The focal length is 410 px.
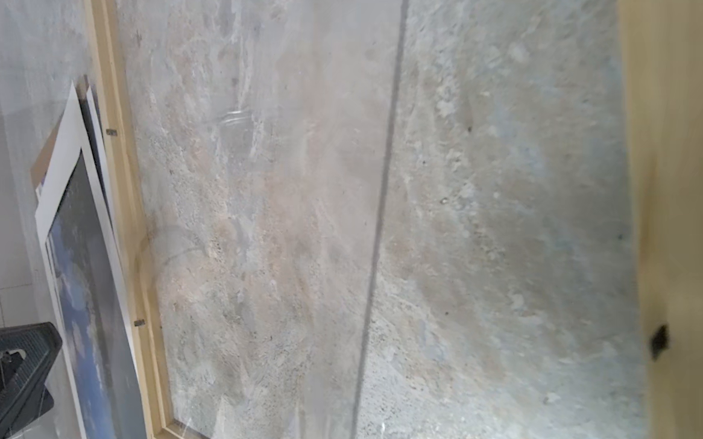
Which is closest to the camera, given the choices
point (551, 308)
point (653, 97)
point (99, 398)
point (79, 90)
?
point (653, 97)

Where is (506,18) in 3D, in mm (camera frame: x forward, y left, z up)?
(121, -42, 51)

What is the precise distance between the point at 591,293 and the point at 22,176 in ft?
2.66

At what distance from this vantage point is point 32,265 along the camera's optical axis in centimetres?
64.8

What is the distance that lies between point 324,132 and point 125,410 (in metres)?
0.36

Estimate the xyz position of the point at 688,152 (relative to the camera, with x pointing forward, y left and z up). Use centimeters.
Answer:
(8.9, -6.8, 1.2)

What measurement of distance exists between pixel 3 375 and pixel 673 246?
334mm

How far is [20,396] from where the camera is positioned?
232 mm

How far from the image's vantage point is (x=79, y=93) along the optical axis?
0.38 metres

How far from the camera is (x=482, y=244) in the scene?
128 mm

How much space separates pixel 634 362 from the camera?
103 millimetres

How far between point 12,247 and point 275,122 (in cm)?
79.8

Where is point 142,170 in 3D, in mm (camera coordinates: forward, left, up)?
(299, 159, 34)

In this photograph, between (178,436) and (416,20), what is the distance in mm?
310

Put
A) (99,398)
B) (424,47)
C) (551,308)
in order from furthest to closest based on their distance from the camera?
(99,398), (424,47), (551,308)

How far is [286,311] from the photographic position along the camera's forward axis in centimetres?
19.5

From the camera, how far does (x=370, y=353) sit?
0.16 m

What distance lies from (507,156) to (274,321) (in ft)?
0.44

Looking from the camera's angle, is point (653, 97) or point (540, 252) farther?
point (540, 252)

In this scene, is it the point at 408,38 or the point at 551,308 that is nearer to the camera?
the point at 551,308

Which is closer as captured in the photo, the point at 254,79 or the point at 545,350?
the point at 545,350

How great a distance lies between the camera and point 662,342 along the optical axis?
0.09 meters

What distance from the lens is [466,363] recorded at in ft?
0.44
